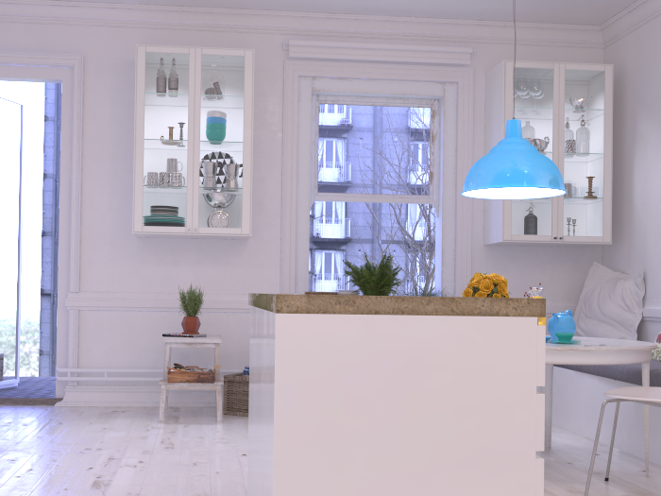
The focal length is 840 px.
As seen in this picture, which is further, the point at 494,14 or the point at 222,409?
the point at 494,14

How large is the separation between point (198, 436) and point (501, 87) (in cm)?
332

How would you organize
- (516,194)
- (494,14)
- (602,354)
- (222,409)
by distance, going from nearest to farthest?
(602,354)
(516,194)
(222,409)
(494,14)

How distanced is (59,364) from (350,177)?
8.55 feet

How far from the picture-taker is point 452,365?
6.59ft

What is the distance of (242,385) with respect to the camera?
5856mm

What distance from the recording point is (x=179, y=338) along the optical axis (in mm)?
5525

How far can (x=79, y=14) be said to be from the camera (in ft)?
20.0

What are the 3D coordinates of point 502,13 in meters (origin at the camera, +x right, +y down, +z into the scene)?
(1.27, -1.73, 6.35)

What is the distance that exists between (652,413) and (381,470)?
2.92m

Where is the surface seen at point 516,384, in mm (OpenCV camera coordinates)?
(444, 327, 2030)

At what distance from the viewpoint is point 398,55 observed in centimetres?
637

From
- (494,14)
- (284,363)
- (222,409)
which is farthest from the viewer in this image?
(494,14)

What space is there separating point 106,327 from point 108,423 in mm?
1026

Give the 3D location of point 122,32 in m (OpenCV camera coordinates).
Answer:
(-1.53, -1.59, 6.15)

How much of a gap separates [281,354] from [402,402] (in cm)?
31

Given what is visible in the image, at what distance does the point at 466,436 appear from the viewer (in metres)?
2.00

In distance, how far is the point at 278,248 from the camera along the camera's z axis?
6242 mm

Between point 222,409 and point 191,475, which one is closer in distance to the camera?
point 191,475

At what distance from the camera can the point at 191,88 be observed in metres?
5.81

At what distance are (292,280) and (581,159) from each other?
7.45 feet

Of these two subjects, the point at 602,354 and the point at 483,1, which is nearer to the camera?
the point at 602,354

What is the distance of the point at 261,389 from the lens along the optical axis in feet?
7.77
